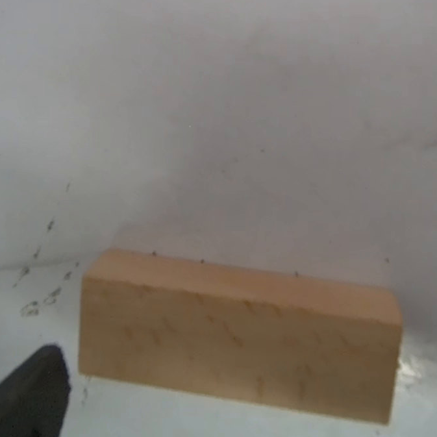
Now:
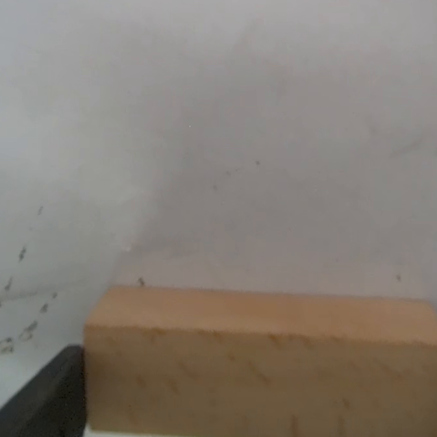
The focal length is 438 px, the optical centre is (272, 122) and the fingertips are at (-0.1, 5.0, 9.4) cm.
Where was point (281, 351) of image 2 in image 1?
[254, 316]
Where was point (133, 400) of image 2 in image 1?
[120, 349]
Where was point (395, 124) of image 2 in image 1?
[386, 120]
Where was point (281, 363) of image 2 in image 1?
[253, 327]
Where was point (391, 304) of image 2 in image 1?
[353, 285]
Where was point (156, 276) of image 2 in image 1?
[167, 249]
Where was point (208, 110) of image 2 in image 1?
[219, 102]
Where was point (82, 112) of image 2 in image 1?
[108, 99]
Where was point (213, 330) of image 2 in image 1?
[196, 292]
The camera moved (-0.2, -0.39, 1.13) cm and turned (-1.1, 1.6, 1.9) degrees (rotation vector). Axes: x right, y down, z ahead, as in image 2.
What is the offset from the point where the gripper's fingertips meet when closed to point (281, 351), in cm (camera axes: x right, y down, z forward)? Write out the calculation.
Match in image 1: (254, 316)
Lens distortion: small
Corrected for the turn = (254, 316) rotated by (1.1, -1.6, -1.9) degrees = (248, 307)
Shift in y = 307 − 351 = -44 px
Pixels from centre = 307 − 122 = 185 px
Depth = (focal length × move down − pixels from centre × move ahead) / shift = (438 × (-0.39) − 185 × 1.13) / (-44) = (-170.82 − 209.05) / (-44) = -379.87 / (-44) = 8.6 cm
Right of the camera ≈ 0.2 cm
Down from the camera ≈ 4.2 cm
Offset = (right, down, depth) − fingertips = (0.2, 4.2, 8.6) − (-0.1, 5.0, 9.4) = (0.3, -0.8, -0.8) cm
Between the fingers? maybe
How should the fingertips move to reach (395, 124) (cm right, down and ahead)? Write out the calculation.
Match in image 1: (386, 120)
Lens distortion: small
Corrected for the turn = (386, 120) rotated by (1.1, -1.6, -1.9) degrees = (373, 108)
Shift in x = 373 − 395 = -22 px
Pixels from centre = 373 − 272 = 101 px
Depth = (focal length × move right − pixels from centre × move ahead) / shift = (438 × (-0.2) − 101 × 1.13) / (-22) = (-87.6 − 114.13) / (-22) = -201.73 / (-22) = 9.2 cm
Right of the camera = (x − centre x) × depth / focal length = (395 − 272) × 9.2 / 438 = 2.6 cm
Down from the camera = (y − centre y) × depth / focal length = (124 − 122) × 9.2 / 438 = 0.0 cm
Offset = (right, down, depth) − fingertips = (2.6, 0.0, 9.2) − (-0.1, 5.0, 9.4) = (2.7, -5.0, -0.2) cm
Between the fingers? no
